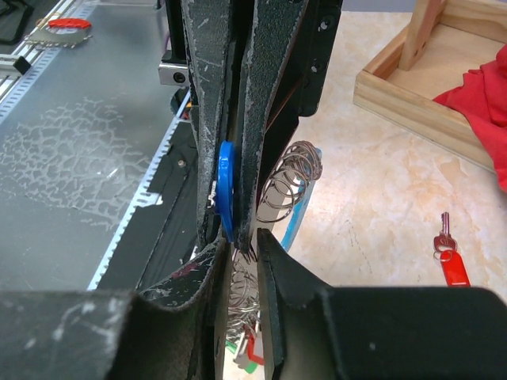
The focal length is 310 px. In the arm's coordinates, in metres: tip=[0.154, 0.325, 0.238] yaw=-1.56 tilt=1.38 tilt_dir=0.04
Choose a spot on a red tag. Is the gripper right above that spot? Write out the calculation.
Red tag: pixel (455, 272)
Going straight down, the gripper lands at: (245, 234)
Gap right in the picture ≈ 0.196 m
Gap up in the picture ≈ 0.031 m (as if seen from straight overhead; perspective puts the point's pixel below the landing spot)
Picture right, in the arm's axes = (cos(yaw), sin(yaw)) = (cos(-1.56), sin(-1.56)) = (0.011, -1.000)
Picture up, in the arm's axes = (-sin(yaw), cos(yaw)) = (1.000, 0.011)
Move = gap right · picture right + gap up · picture up = 0.196 · (0.011, -1.000) + 0.031 · (1.000, 0.011) = (0.033, -0.196) m
New position = tip + move = (0.154, 0.325) + (0.033, -0.196) = (0.187, 0.129) m
Distance to move = √(0.033² + (-0.196)²) = 0.199 m
Lined up (within 0.02 m)? 0.199 ≥ 0.02, so no
